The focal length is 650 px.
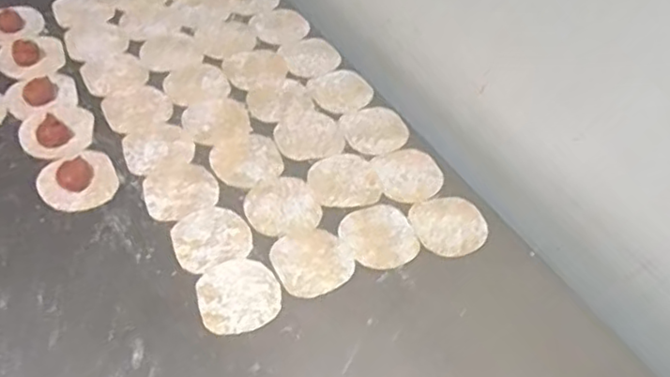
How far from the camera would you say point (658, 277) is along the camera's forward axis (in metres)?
0.641

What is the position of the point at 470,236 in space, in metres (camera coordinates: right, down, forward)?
(0.147, 0.052, 0.703)

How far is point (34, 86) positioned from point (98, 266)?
28.9 cm

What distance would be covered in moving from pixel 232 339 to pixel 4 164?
0.333 m

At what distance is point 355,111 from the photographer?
0.822 m

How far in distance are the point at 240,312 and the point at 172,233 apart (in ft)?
0.398

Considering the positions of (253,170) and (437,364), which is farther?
(253,170)

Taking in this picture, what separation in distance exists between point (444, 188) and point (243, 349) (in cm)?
29.8

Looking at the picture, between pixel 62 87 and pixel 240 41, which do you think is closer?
pixel 62 87

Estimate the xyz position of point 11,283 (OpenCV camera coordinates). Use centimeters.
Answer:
(-30.9, 9.1, 61.9)

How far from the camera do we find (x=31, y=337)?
58.5 cm

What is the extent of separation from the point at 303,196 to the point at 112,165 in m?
0.220

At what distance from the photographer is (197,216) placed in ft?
2.277

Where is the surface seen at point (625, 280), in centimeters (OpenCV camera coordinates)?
(29.5, 9.4, 65.8)

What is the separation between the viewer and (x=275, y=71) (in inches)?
33.79

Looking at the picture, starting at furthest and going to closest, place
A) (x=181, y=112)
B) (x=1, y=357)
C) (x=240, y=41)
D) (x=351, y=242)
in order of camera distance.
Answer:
(x=240, y=41) > (x=181, y=112) > (x=351, y=242) > (x=1, y=357)

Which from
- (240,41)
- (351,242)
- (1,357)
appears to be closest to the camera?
(1,357)

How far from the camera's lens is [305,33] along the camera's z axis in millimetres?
927

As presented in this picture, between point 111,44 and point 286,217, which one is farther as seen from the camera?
point 111,44

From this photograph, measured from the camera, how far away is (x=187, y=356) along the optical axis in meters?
0.585

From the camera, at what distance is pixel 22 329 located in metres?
0.589

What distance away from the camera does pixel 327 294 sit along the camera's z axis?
644mm

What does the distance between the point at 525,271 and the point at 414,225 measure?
4.96 inches
